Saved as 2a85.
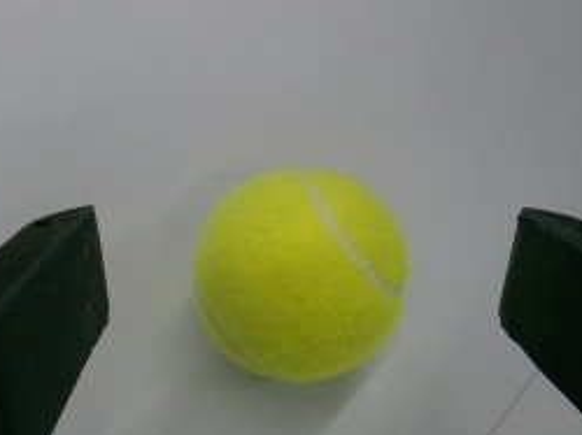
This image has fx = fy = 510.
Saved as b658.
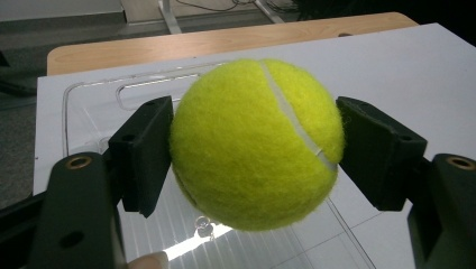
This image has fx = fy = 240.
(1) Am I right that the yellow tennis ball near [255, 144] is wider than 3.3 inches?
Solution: No.
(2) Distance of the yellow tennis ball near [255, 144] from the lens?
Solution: 3.1 inches.
